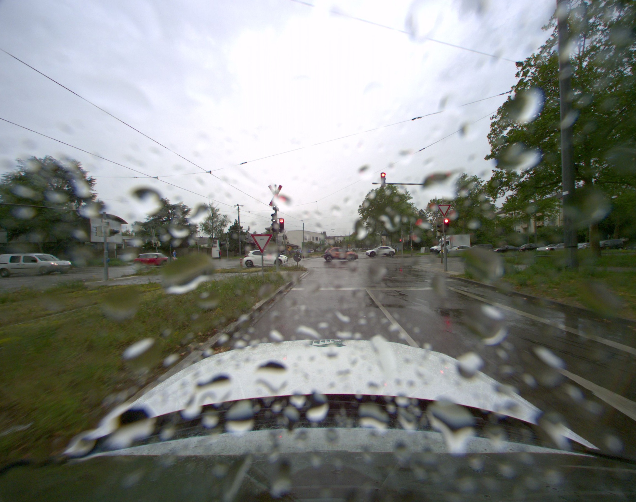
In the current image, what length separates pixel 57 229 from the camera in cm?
3551

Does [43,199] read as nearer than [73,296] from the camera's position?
No

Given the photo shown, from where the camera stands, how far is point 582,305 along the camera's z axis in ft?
18.5

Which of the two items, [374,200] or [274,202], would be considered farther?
[374,200]

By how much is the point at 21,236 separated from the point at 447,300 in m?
65.9

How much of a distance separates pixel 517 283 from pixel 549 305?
7.09 feet

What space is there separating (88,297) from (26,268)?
1933 cm

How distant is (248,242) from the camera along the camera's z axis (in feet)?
29.3

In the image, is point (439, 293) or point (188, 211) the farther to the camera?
point (188, 211)

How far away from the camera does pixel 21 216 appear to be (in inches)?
1262

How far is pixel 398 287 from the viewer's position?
8917mm

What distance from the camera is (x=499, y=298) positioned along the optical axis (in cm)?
696

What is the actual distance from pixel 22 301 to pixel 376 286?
11.7 meters

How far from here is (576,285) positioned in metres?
6.95

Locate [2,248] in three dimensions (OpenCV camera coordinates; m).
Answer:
(-57.35, -0.18, 42.64)

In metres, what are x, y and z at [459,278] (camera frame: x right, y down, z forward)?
(6.34, 1.30, 11.03)

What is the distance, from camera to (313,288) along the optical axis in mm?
8990

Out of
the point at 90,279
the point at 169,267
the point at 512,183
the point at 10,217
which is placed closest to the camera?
the point at 90,279

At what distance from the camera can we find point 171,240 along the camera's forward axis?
4908 centimetres

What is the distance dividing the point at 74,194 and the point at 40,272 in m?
30.9

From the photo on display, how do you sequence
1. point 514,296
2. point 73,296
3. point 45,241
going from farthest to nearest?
point 45,241, point 73,296, point 514,296

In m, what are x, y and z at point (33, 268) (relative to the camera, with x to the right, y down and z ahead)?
(-22.81, 1.47, 18.78)

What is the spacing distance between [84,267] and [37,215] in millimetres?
18327
